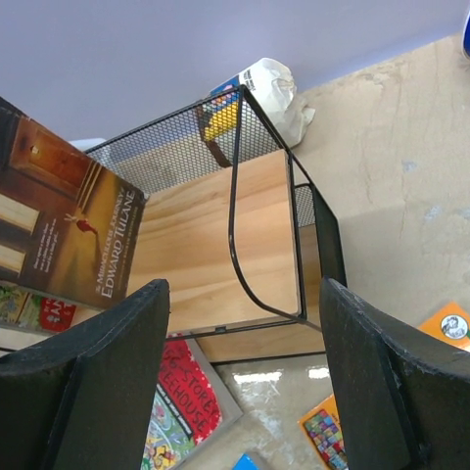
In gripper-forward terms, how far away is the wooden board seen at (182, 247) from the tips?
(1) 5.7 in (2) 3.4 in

1

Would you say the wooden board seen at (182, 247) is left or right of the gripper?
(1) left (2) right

1

